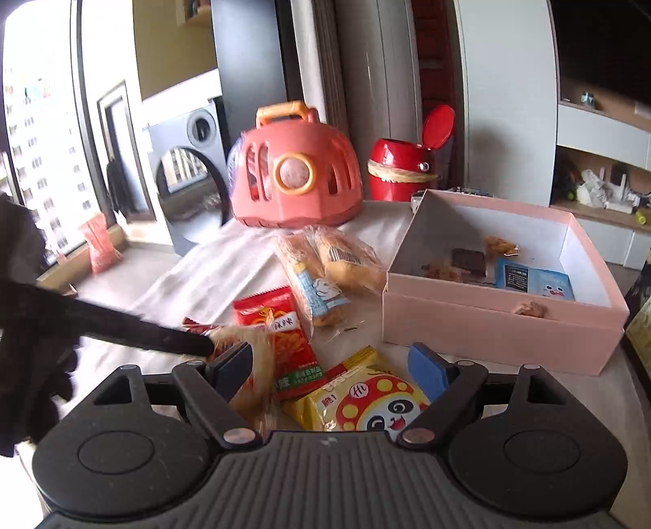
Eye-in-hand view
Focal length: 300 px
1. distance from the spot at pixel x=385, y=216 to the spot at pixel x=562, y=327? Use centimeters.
32.4 centimetres
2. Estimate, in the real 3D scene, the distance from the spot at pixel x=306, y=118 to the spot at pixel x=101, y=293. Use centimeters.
175.1 centimetres
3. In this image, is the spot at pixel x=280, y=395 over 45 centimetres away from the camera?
No
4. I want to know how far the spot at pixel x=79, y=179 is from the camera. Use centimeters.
163.2 centimetres
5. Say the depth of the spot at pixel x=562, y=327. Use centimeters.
16.5 centimetres
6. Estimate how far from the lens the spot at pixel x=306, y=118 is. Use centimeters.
39.7 centimetres
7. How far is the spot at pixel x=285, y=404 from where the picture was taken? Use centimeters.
19.8 centimetres
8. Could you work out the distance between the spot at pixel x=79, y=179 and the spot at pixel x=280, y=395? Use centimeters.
248.5 centimetres
